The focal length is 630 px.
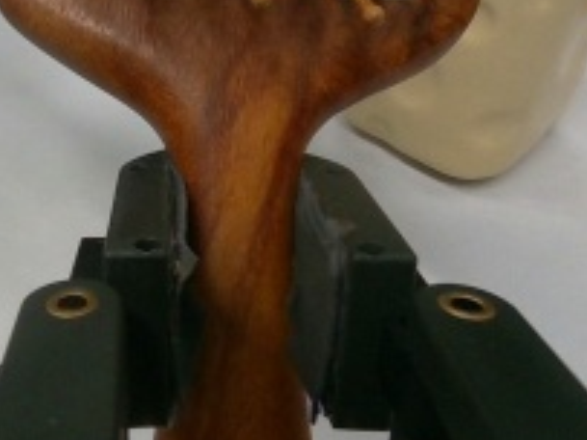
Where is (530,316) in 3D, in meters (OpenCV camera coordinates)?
(0.080, 0.033, 0.242)

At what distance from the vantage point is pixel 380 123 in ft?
0.935

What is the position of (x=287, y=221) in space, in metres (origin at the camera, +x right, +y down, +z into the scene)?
(-0.001, 0.000, 0.081)

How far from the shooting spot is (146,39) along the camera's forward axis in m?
0.075

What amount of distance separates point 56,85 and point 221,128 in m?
0.270

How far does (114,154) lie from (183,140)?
0.709 ft

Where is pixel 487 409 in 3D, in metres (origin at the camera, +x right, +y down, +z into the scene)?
(0.016, 0.016, 0.057)

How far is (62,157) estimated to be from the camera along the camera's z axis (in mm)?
277

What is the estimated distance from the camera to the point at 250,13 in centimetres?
7.7

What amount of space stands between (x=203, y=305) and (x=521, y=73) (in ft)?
0.640

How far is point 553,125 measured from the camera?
0.319m

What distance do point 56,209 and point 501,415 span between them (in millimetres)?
232

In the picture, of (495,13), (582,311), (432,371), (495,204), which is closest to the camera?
(432,371)

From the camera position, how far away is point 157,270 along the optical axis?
0.064 metres

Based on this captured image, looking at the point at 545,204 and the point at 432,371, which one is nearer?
the point at 432,371

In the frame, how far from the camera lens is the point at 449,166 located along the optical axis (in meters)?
0.276

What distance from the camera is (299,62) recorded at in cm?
7.9

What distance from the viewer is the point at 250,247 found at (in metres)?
0.079

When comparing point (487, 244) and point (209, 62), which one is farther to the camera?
point (487, 244)

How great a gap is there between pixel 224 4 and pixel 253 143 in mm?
18

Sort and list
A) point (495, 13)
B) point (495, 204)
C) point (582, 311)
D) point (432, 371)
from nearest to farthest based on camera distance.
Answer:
point (432, 371) < point (495, 13) < point (582, 311) < point (495, 204)

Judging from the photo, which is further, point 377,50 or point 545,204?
point 545,204
